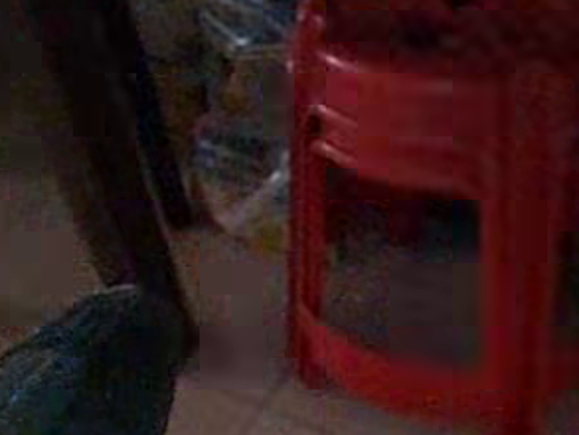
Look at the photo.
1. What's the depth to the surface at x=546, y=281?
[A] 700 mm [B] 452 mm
A
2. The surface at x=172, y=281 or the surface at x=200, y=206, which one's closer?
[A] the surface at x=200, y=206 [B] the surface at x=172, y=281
B
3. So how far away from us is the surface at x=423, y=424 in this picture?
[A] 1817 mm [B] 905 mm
B
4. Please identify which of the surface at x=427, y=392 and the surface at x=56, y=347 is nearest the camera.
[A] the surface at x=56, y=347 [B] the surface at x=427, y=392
A
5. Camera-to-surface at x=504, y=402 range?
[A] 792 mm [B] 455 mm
A
